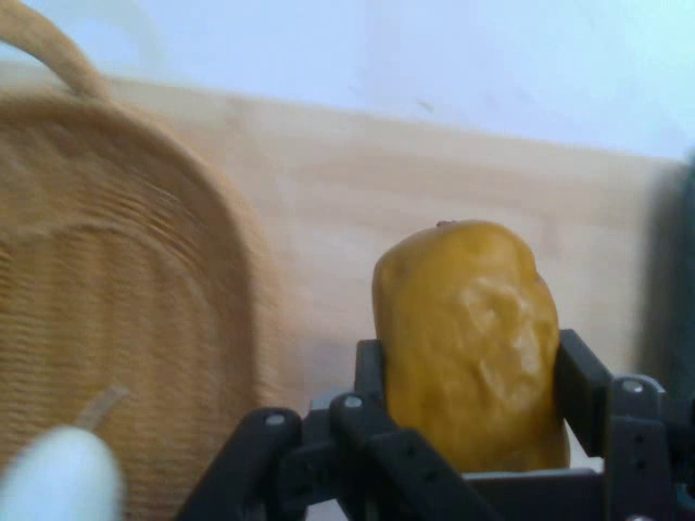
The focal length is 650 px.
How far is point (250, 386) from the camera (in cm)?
33.4
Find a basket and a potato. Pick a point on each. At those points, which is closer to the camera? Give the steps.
Basket: at (130, 315), depth ≈ 35.9 cm
Potato: at (472, 337), depth ≈ 16.1 cm
Compare the depths: 16.1 < 35.9
Closer to the camera: potato
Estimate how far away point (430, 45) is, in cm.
40.9
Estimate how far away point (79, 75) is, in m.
0.31
